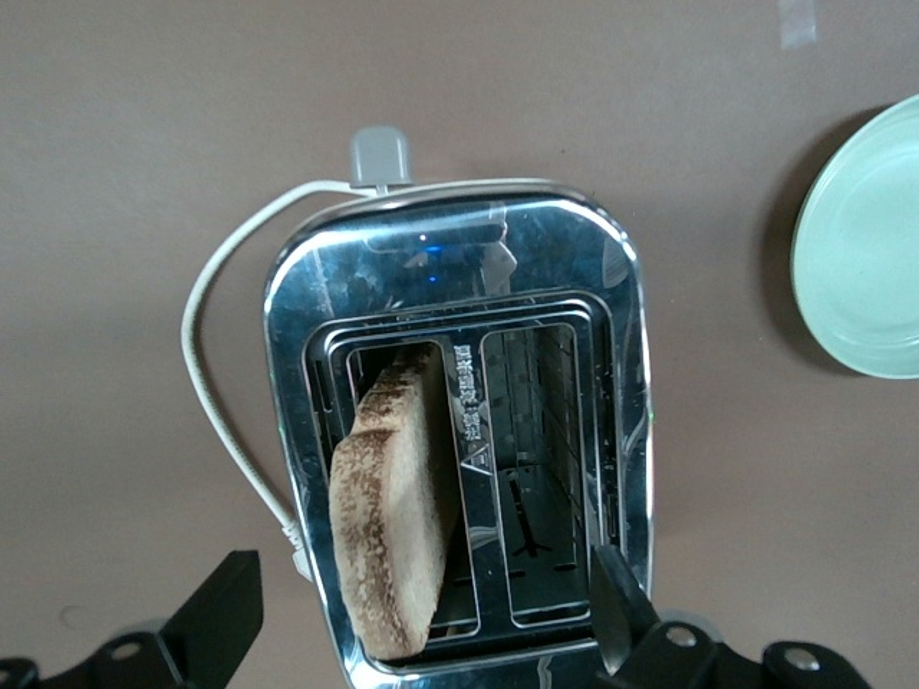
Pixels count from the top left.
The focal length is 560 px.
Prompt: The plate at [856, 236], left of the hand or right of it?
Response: right

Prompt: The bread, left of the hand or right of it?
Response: left

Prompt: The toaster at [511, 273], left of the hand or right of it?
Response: right

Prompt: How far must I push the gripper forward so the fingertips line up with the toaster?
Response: roughly 4.7 centimetres

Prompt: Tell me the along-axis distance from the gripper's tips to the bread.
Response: roughly 3.0 centimetres

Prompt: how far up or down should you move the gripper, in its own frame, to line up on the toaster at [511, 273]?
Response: 8.7 centimetres up

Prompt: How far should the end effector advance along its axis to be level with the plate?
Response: roughly 23.8 centimetres

